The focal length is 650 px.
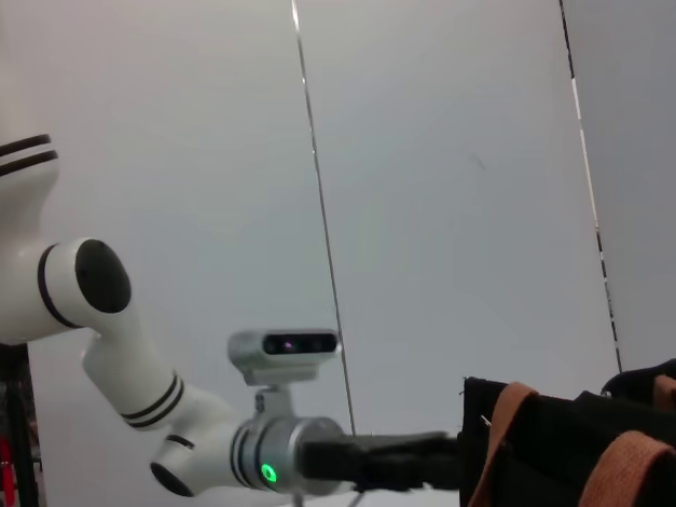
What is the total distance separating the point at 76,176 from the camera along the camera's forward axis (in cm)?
81.6

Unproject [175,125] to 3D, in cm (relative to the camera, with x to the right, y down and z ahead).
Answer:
(-21.3, -16.7, 86.0)

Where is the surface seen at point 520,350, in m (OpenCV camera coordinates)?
(0.280, 0.148, 1.004)

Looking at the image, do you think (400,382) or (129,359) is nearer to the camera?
(129,359)

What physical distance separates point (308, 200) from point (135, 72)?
0.277m

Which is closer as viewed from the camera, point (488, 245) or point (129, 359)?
point (129, 359)

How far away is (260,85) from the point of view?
35.37 inches

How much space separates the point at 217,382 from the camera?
850mm

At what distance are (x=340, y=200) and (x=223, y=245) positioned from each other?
0.584 feet

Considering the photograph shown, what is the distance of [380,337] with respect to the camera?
0.938 metres

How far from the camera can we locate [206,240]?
864 millimetres

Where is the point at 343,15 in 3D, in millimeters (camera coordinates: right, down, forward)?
(8, -340, 940)

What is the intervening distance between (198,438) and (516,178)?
660 millimetres

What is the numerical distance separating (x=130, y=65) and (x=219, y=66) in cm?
11.2

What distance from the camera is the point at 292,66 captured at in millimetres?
914

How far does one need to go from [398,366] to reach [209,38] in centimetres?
52.4

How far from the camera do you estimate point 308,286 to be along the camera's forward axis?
35.57 inches

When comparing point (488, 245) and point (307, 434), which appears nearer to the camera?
point (307, 434)

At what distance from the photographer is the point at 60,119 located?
0.815 metres

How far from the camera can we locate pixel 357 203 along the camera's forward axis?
0.936 metres

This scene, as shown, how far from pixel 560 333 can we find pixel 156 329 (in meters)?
0.610
